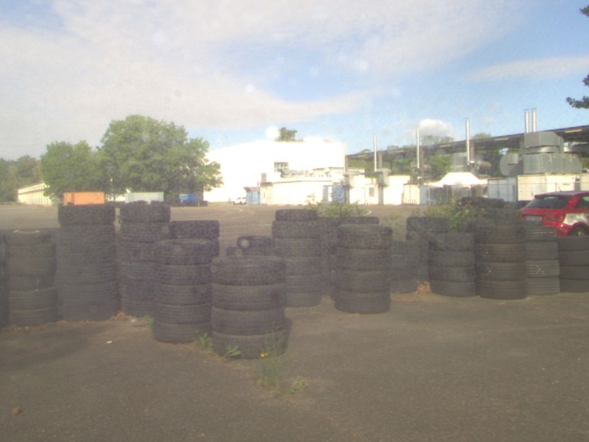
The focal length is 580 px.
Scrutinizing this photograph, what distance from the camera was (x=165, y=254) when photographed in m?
5.52

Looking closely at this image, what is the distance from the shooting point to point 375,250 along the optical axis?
7.12 m

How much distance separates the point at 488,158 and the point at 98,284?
66278 millimetres

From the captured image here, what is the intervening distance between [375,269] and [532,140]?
2080 inches

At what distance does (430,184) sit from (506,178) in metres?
7.52

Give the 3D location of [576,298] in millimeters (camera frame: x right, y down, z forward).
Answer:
(3951, 1039, 8852)

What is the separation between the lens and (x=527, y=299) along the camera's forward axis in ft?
28.3

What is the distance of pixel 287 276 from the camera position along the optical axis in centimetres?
527

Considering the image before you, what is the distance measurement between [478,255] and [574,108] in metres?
6.36

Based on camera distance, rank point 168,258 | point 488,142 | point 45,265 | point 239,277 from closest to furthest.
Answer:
point 239,277 < point 168,258 < point 45,265 < point 488,142

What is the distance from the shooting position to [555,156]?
182ft

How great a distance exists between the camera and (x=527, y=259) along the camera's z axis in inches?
341

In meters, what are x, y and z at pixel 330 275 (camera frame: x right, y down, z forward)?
(0.49, 0.73, 8.42)

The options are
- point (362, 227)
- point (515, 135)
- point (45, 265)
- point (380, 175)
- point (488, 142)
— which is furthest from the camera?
point (380, 175)

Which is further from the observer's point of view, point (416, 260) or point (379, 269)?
point (416, 260)

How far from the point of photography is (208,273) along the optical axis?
5.66 m

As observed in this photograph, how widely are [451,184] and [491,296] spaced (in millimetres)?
56660

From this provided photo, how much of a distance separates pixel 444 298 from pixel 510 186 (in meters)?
52.7

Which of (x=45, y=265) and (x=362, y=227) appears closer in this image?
(x=45, y=265)

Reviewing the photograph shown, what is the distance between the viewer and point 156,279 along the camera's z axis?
264 inches

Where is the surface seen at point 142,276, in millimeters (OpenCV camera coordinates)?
(-1790, 631, 6689)

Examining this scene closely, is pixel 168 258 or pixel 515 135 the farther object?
pixel 515 135

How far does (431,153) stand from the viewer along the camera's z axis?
8159cm
